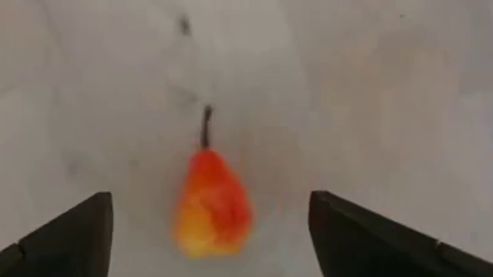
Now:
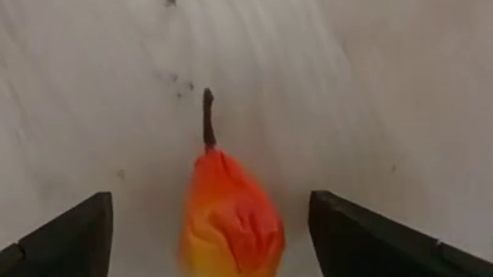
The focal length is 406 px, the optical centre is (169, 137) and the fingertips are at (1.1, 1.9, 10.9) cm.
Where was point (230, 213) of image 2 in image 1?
[216, 197]
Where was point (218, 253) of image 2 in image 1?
[203, 226]
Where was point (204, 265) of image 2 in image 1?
[192, 234]
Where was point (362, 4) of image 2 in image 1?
[328, 51]
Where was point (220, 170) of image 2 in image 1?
[211, 165]
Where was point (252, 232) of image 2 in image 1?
[231, 212]
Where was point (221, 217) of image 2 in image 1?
[209, 199]
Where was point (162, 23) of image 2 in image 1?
[178, 47]
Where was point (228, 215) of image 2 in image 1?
[214, 198]
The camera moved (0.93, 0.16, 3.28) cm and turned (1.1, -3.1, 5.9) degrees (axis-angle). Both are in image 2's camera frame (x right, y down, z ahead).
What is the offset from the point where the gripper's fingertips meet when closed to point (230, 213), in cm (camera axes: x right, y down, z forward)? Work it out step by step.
Same point in image 1: (216, 197)
Lens distortion: small
Corrected for the turn = (216, 197) rotated by (-1.1, 3.1, -5.9) degrees = (245, 199)
Shift in x = 245 − 230 = 15 px
Pixels from centre = 245 − 169 = 76 px
Depth = (focal length × move right − pixels from centre × move ahead) / shift = (406 × 0.93 − 76 × 3.28) / 15 = (377.58 − 249.28) / 15 = 128.3 / 15 = 8.6 cm
Right of the camera = (x − centre x) × depth / focal length = (230 − 169) × 8.6 / 406 = 1.3 cm
Down from the camera = (y − centre y) × depth / focal length = (213 − 137) × 8.6 / 406 = 1.6 cm
From the fingertips = (right, down, depth) − fingertips = (1.3, 1.6, 8.6) − (1.1, 1.9, 10.9) = (0.2, -0.3, -2.3) cm
If I closed now, would that point be between the fingertips? maybe
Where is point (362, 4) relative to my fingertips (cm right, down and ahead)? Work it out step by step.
Same point in image 1: (328, 51)
Lens distortion: small
Corrected for the turn = (328, 51) rotated by (-1.1, 3.1, -5.9) degrees = (344, 40)
Shift in y = 40 − 4 = 36 px
Pixels from centre = 40 − 137 = -97 px
Depth = (focal length × move down − pixels from centre × move ahead) / shift = (406 × 0.16 − (-97) × 3.28) / 36 = (64.96 − (-318.16)) / 36 = 383.12 / 36 = 10.6 cm
Right of the camera = (x − centre x) × depth / focal length = (362 − 169) × 10.6 / 406 = 5.0 cm
Down from the camera = (y − centre y) × depth / focal length = (4 − 137) × 10.6 / 406 = -3.5 cm
From the fingertips = (right, down, depth) − fingertips = (5.0, -3.5, 10.6) − (1.1, 1.9, 10.9) = (3.9, -5.4, -0.3) cm
If I closed now, would that point be between the fingertips? no
